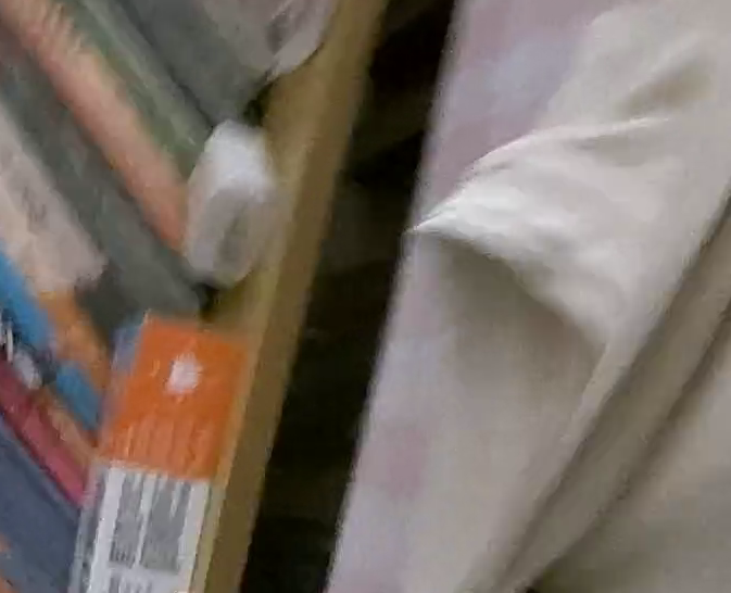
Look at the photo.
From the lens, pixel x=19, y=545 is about 13 in away.
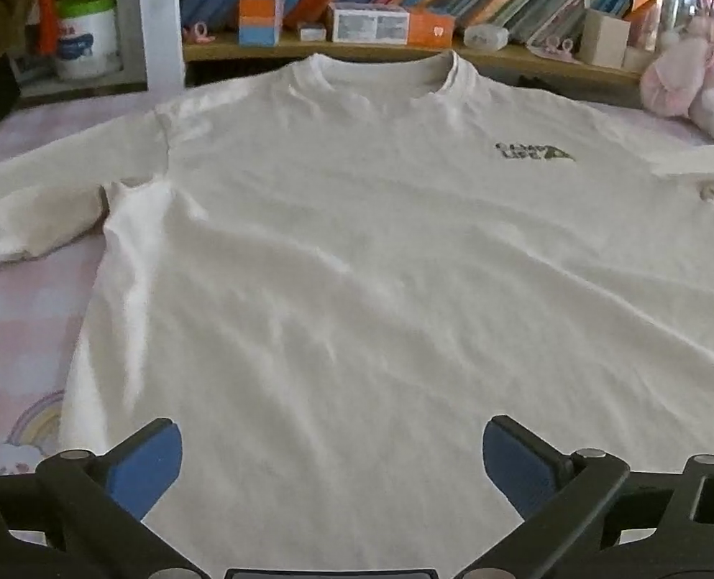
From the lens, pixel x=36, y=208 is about 12 in away.
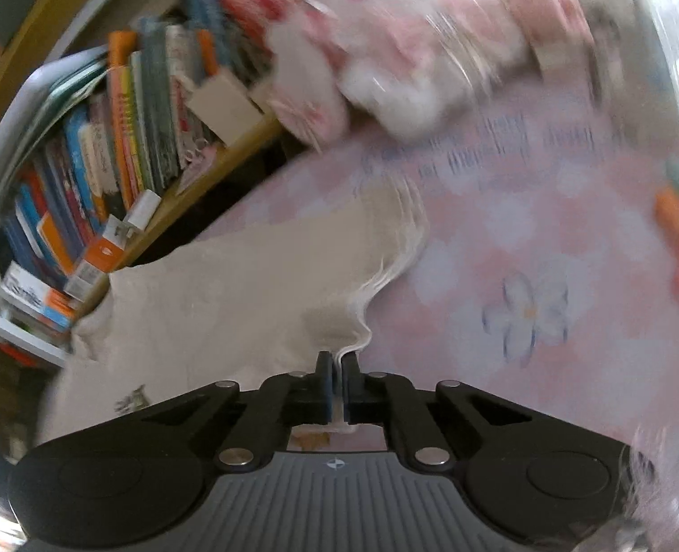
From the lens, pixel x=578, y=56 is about 7 in away.
